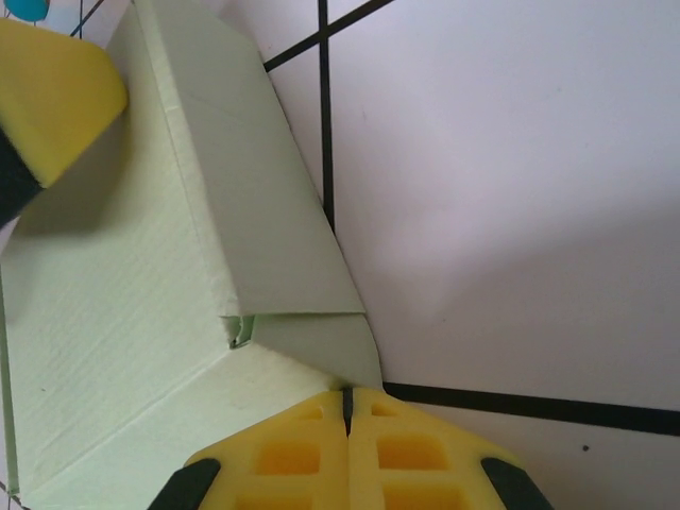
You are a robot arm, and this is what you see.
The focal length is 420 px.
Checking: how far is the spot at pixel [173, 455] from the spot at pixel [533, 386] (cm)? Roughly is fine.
Straight line: 9 cm.
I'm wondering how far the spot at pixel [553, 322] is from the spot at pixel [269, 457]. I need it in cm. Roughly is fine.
Somewhere around 6 cm.
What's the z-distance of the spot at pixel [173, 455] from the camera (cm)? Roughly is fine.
10 cm.
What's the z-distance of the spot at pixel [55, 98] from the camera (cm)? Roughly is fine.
9 cm.
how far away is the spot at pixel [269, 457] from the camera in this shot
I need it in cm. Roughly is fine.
I'd estimate 7 cm.
